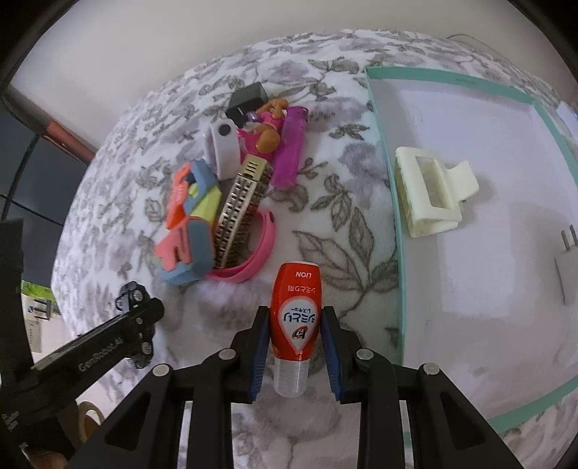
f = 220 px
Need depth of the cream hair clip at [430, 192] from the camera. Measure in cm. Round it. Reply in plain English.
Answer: Looking through the camera, the cream hair clip at [430, 192] is about 11 centimetres away.
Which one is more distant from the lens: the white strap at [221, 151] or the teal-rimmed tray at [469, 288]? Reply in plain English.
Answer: Comparing the white strap at [221, 151] with the teal-rimmed tray at [469, 288], the object at greater depth is the white strap.
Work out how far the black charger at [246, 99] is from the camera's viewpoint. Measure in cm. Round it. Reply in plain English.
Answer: The distance from the camera to the black charger at [246, 99] is 19 centimetres.
